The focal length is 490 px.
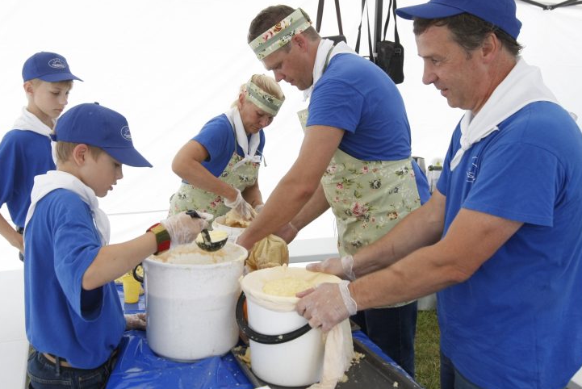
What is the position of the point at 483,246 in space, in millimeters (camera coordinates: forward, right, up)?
(1327, 517, -139)

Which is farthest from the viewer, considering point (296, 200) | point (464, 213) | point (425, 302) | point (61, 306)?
point (425, 302)

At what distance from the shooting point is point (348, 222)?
242 cm

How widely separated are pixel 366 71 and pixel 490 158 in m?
0.91

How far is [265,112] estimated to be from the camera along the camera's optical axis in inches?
120

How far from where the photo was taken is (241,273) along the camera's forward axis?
1785 millimetres

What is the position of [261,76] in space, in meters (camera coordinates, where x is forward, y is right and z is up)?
(3.07, -0.19, 0.74)

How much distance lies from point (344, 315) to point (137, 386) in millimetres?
701

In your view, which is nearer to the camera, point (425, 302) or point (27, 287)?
point (27, 287)

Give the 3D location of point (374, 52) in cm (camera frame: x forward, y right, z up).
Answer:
(530, 90, 153)

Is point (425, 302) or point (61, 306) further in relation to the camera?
point (425, 302)

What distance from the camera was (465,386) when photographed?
1.56 meters

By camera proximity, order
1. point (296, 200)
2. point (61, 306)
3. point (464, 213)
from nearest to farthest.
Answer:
1. point (464, 213)
2. point (61, 306)
3. point (296, 200)

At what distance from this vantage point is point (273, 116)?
3.14m

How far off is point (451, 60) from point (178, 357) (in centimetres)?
132

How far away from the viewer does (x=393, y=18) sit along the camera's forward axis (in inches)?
207

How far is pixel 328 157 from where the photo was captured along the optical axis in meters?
2.04

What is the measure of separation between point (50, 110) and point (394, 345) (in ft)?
7.48

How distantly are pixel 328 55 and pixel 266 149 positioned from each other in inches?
129

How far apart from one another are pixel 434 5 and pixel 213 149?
1.92 metres

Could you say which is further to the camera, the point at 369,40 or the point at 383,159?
the point at 369,40

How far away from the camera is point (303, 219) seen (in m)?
2.75

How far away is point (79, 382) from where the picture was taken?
1681mm
